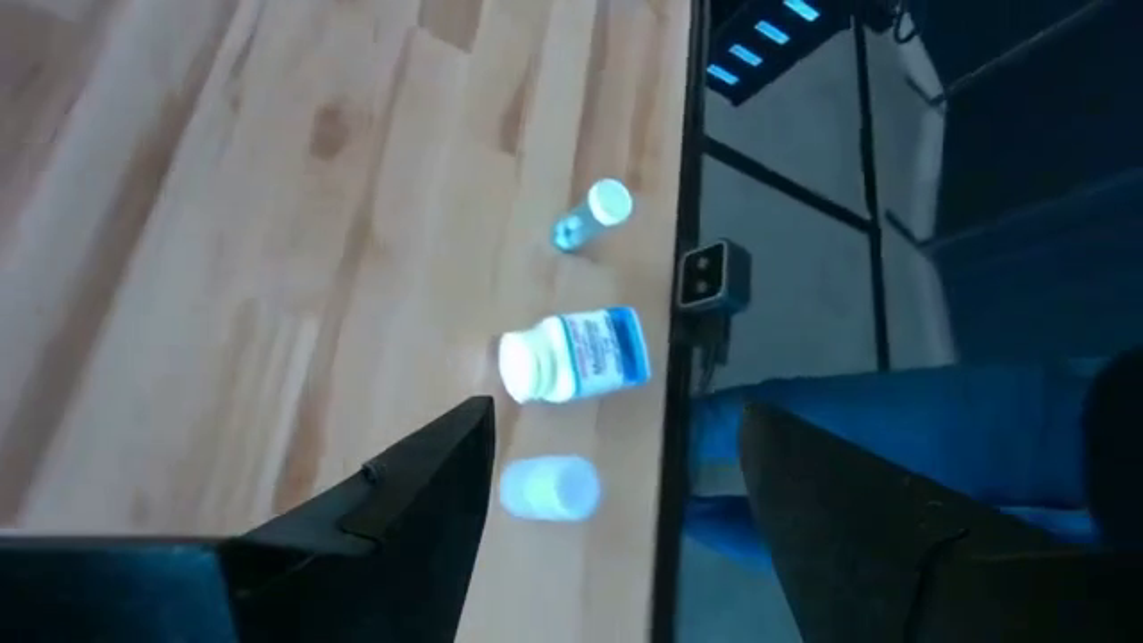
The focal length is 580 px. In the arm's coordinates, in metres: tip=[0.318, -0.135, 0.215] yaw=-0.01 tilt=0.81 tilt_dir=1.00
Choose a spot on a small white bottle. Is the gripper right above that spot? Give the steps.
Small white bottle: at (574, 358)
Going straight down, the gripper lands at: (380, 480)
Gap right in the picture ≈ 0.092 m
Gap up in the picture ≈ 0.069 m
Picture right, in the arm's axes = (cos(yaw), sin(yaw)) = (cos(-0.01), sin(-0.01)) = (1.000, -0.010)
Picture up, in the arm's axes = (-sin(yaw), cos(yaw)) = (0.010, 1.000)
Move = gap right × picture right + gap up × picture up = 0.092 × (1.000, -0.010) + 0.069 × (0.010, 1.000) = (0.093, 0.068) m
Goal = tip + move = (0.318, -0.135) + (0.093, 0.068) = (0.411, -0.067) m
Distance to move = √(0.093² + 0.068²) = 0.115 m
Lined up (within 0.02 m)? 0.115 ≥ 0.02, so no
